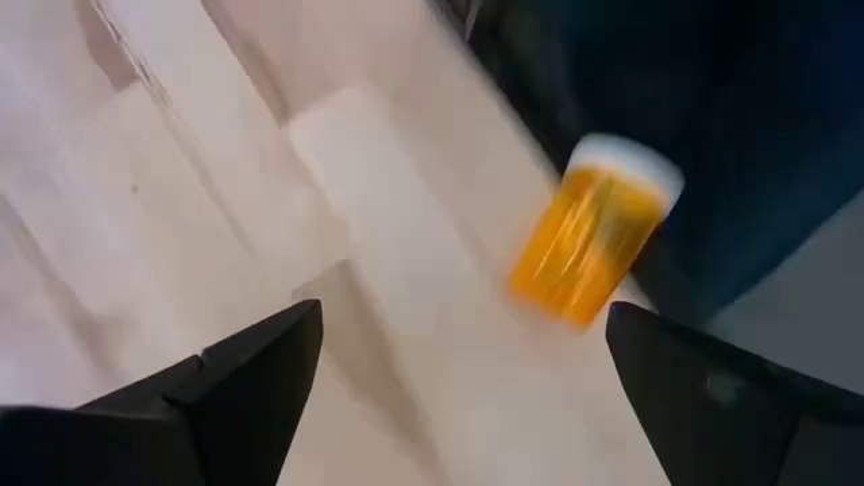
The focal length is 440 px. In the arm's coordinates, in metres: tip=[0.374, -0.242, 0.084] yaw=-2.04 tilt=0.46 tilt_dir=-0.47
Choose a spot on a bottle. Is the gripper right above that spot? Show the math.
Bottle: at (593, 232)
Spot straight below the gripper: (457, 310)
Offset right in the image ≈ 0.056 m
Offset up in the image ≈ 0.033 m
Image right, in the arm's axes = (cos(yaw), sin(yaw)) = (cos(-2.04), sin(-2.04)) = (-0.452, -0.892)
Image up, in the arm's axes = (-sin(yaw), cos(yaw)) = (0.892, -0.452)
Move = offset right × image right + offset up × image up = 0.056 × (-0.452, -0.892) + 0.033 × (0.892, -0.452) = (0.004, -0.065) m
Goal = tip + move = (0.374, -0.242) + (0.004, -0.065) = (0.378, -0.307) m
Distance to move = √(0.004² + (-0.065)²) = 0.065 m
Lined up (within 0.02 m)? 0.065 ≥ 0.02, so no
